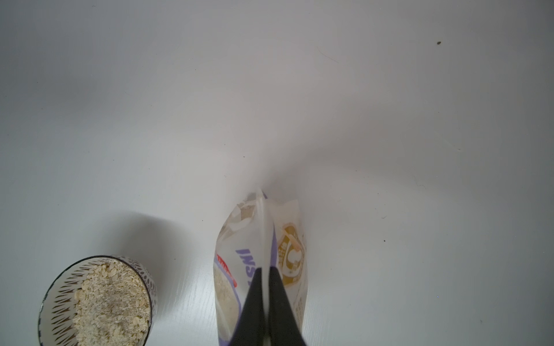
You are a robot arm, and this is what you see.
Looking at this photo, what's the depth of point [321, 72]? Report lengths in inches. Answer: I'd estimate 12.0 inches.
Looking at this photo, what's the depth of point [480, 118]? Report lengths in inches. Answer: I'd estimate 11.9 inches.
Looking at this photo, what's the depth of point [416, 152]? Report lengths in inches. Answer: I'd estimate 11.4 inches.
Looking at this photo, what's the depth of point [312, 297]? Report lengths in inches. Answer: I'd estimate 10.2 inches.
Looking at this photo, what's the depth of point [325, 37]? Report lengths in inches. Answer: I'd estimate 12.4 inches.
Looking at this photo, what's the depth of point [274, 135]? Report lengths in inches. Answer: I'd estimate 11.3 inches.
